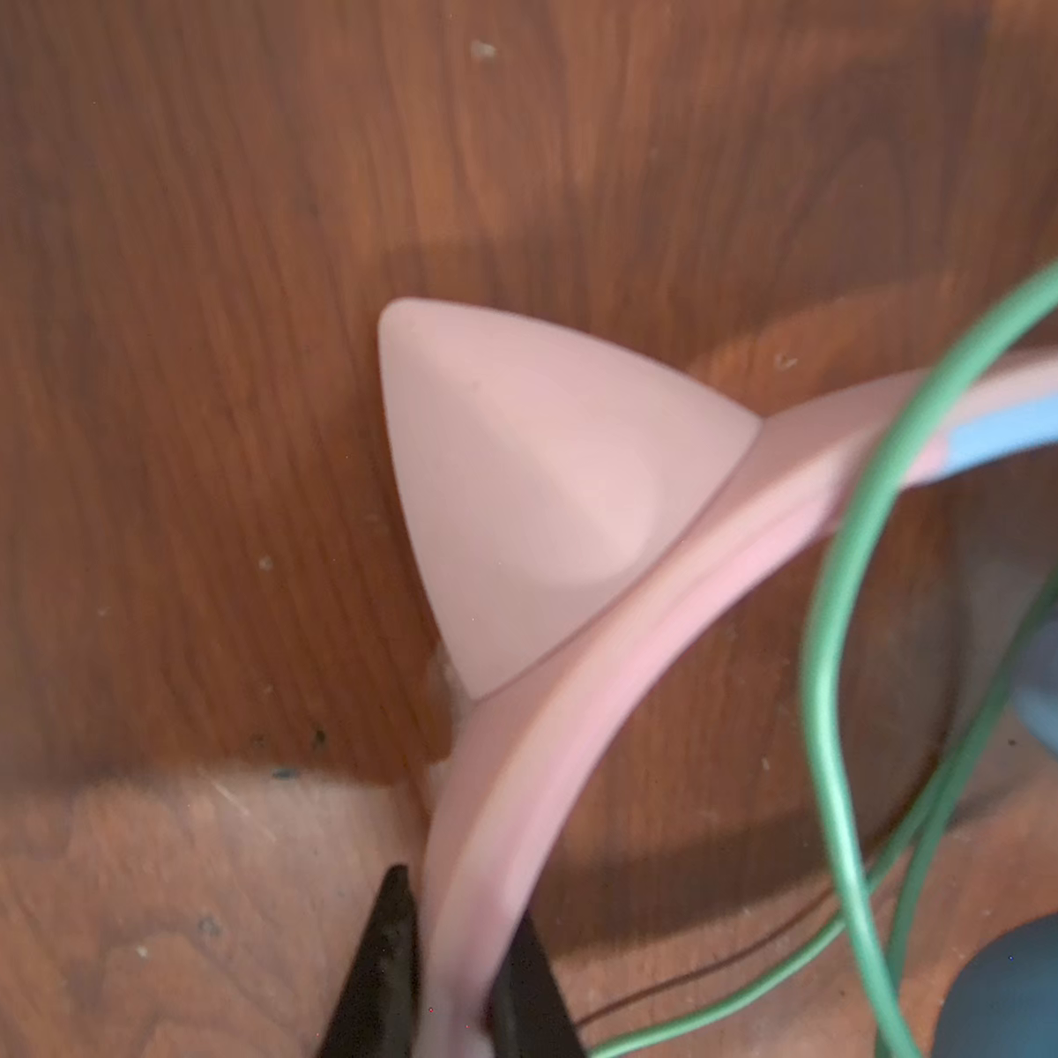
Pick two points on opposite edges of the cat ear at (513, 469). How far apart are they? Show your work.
Real size ≈ 4.3 cm
Opposite edges: (380, 357), (639, 576)
Size in pixels = √((639 − 380)² + (576 − 357)²) = 339 px
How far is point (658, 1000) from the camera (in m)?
0.161
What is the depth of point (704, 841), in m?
0.142
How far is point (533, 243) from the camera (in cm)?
8.5
